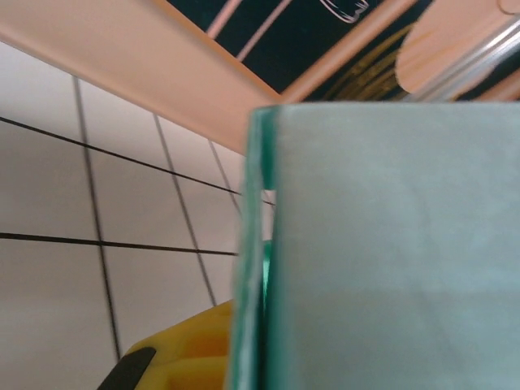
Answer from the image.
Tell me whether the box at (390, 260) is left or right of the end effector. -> That's right.
